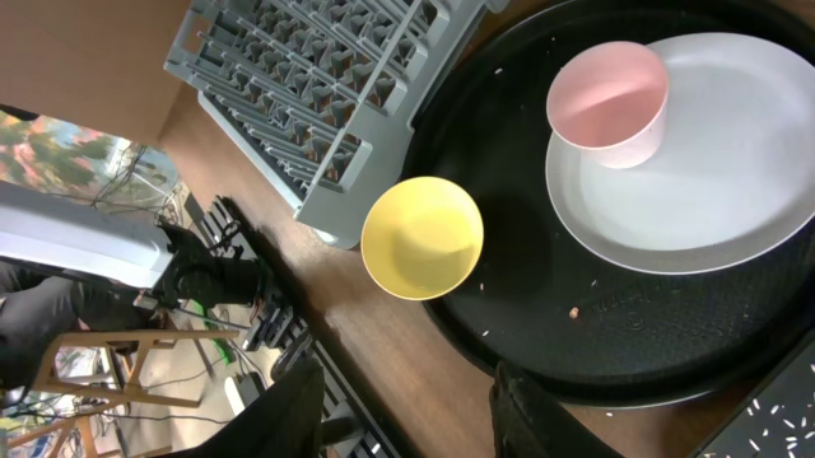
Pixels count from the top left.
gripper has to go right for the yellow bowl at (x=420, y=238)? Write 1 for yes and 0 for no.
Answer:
1
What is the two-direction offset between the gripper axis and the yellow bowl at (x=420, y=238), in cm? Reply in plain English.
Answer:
The in-plane displacement from the gripper axis to the yellow bowl at (x=420, y=238) amounts to 1.6 centimetres to the right and 12.2 centimetres down.
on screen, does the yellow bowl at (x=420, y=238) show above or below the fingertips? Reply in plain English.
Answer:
The yellow bowl at (x=420, y=238) appears above the fingertips in the image.
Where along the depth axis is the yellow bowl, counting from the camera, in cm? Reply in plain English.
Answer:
Seen from the camera, the yellow bowl lies at a depth of 44.1 centimetres.
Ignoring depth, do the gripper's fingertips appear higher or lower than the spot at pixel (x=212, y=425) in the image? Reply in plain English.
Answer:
The gripper's fingertips are higher in the image.
